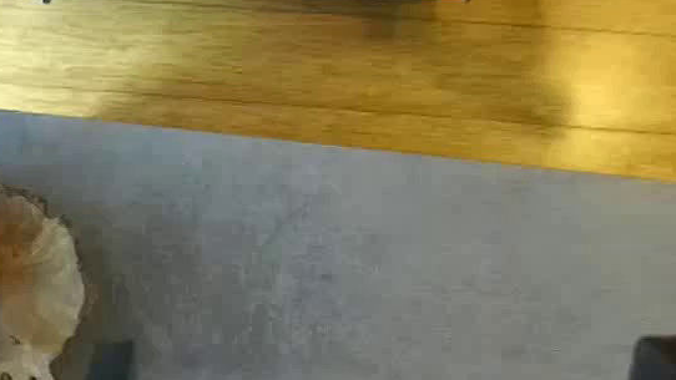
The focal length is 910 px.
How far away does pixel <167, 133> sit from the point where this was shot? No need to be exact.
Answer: Roughly 64 cm.
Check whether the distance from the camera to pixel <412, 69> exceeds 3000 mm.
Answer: nope
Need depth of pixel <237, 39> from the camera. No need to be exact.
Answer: Looks like 139 cm.
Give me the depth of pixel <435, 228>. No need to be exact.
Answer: 64 cm.
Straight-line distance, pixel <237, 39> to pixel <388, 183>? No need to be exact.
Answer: Around 81 cm, point to point.
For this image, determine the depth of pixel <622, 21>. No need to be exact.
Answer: It's roughly 140 cm from the lens.
